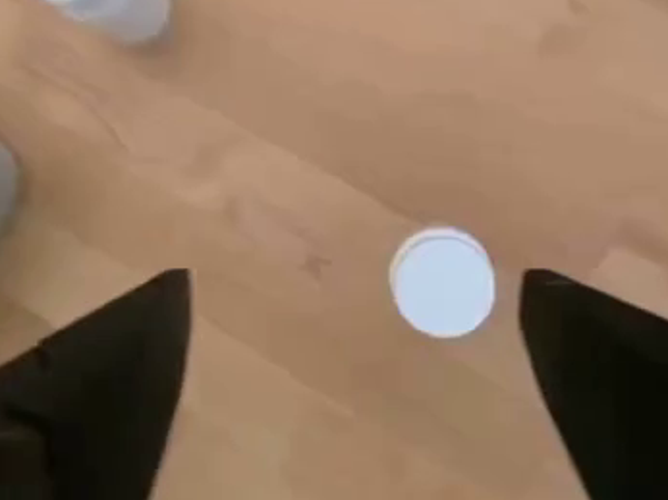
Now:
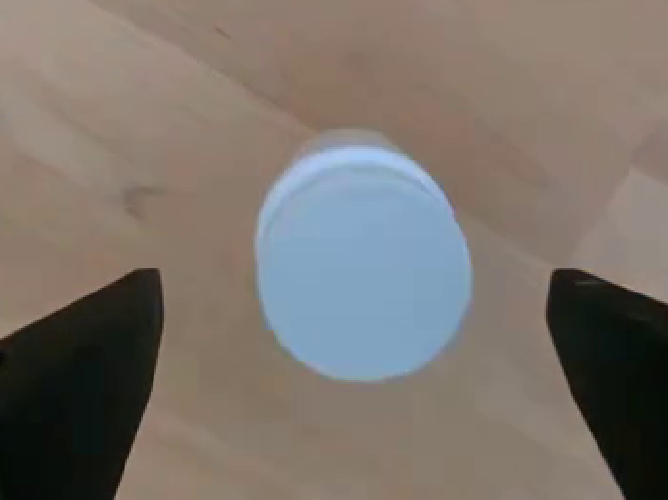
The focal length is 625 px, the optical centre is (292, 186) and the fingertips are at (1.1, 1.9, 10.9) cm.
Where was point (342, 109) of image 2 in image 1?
[436, 213]
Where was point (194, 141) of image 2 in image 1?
[349, 232]
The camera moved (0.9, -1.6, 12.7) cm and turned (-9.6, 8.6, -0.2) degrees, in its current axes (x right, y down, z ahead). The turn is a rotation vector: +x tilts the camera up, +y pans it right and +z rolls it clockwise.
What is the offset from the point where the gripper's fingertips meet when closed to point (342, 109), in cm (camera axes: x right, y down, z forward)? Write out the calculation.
Match in image 1: (436, 213)
Lens distortion: small
Without the rotation = (436, 213) rotated by (9.6, -8.6, 0.2) degrees = (340, 109)
Shift in x = 340 - 342 = -2 px, too small to triangulate
Estimated depth ≈ 16.6 cm
Right of the camera = (x - centre x) · depth / focal length = (342 - 292) · 16.6 / 625 = 1.3 cm
Down from the camera = (y - centre y) · depth / focal length = (109 - 186) · 16.6 / 625 = -2.0 cm
Offset = (right, down, depth) - fingertips = (1.3, -2.0, 16.6) - (1.1, 1.9, 10.9) = (0.2, -3.9, 5.7) cm
Would the fingertips close on that exact spot? no
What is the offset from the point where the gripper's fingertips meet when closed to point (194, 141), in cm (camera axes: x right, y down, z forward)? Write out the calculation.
Match in image 1: (349, 232)
Lens distortion: small
Without the rotation = (349, 232) rotated by (9.6, -8.6, 0.2) degrees = (255, 127)
Shift in x = 255 - 194 = 61 px
Pixels from centre = 255 - 292 = -37 px
Depth = (focal length · move right - pixels from centre · move ahead) / shift = (625 · 0.9 - (-37) · 12.7) / 61 = (562.5 - (-469.9)) / 61 = 1032.4 / 61 = 16.9 cm
Right of the camera = (x - centre x) · depth / focal length = (194 - 292) · 16.9 / 625 = -2.6 cm
Down from the camera = (y - centre y) · depth / focal length = (141 - 186) · 16.9 / 625 = -1.2 cm
Offset = (right, down, depth) - fingertips = (-2.6, -1.2, 16.9) - (1.1, 1.9, 10.9) = (-3.7, -3.1, 6.0) cm
Would the fingertips close on that exact spot? no
